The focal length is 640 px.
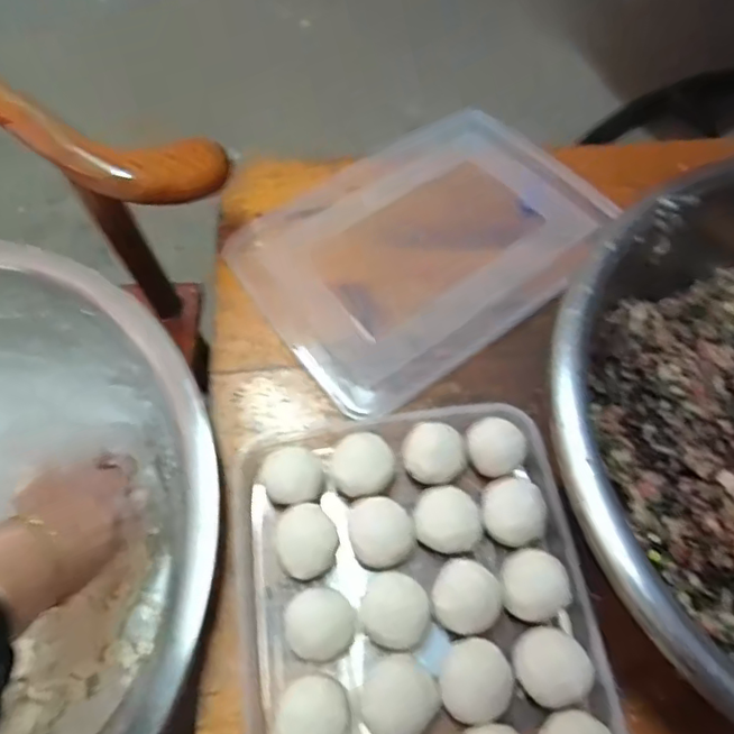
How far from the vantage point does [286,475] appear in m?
0.448

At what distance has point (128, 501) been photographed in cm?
48.2

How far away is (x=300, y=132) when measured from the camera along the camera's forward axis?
180.8cm

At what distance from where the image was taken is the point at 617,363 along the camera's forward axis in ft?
1.500

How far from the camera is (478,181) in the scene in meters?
0.571

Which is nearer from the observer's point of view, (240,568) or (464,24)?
(240,568)

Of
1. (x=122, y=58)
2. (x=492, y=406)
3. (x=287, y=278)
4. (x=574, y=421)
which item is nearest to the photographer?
(x=574, y=421)

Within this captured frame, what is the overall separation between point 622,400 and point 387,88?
1487 mm

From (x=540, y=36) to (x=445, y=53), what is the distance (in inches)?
10.32

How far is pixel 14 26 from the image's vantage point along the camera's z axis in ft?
5.230

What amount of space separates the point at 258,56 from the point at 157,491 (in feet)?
4.820

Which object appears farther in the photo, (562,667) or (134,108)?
(134,108)

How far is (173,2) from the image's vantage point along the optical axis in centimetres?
162.5

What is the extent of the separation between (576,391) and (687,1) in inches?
49.76

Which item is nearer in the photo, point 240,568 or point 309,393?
point 240,568

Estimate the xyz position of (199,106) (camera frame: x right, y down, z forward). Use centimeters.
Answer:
(-47.7, -74.2, 177.2)

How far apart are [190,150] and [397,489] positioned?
0.302 metres

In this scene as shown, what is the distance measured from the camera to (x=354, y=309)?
53.8 cm

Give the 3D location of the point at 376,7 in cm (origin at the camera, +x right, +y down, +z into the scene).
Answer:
(2.4, -91.8, 158.9)

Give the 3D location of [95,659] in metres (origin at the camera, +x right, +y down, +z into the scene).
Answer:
(-0.215, 0.230, 0.517)

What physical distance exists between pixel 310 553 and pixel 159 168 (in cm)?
30.1

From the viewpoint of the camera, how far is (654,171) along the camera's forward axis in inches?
25.16

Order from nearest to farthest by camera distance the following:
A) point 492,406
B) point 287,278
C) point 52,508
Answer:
point 52,508 < point 492,406 < point 287,278
